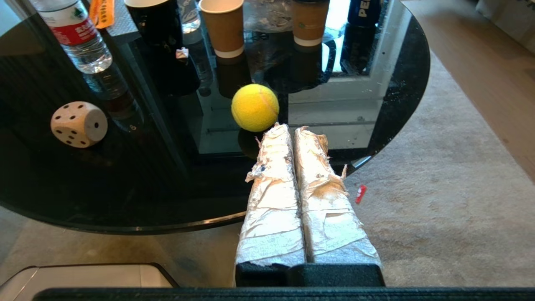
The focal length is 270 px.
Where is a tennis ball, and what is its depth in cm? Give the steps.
Location: (254, 108)
Edges: (238, 125), (272, 90)
Size in pixels = sqrt((272 - 238)**2 + (125 - 90)**2) = 49 px
Physical size ~ 6.7 cm
Distance from the camera = focal length * physical size / size in pixels = 270 * 6.7 / 49 = 36.9 cm
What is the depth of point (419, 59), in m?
0.497
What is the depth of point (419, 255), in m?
0.687
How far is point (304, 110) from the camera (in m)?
0.426
